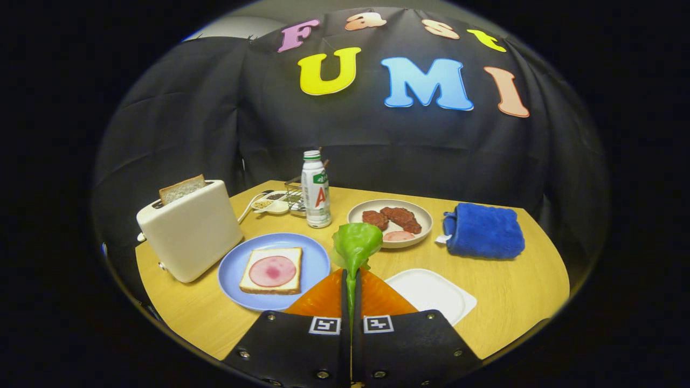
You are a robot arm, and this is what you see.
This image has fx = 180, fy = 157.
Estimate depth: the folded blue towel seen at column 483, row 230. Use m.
Approx. 0.267 m.

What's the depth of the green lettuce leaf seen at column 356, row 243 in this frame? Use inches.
Approx. 5.8 in.

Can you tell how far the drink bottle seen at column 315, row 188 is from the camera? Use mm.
Approx. 390 mm.

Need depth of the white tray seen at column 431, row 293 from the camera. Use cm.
Approx. 20.7 cm.

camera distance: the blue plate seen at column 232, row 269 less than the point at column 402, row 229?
Yes.

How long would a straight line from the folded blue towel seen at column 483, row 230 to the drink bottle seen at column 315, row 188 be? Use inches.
Approx. 14.7 in.

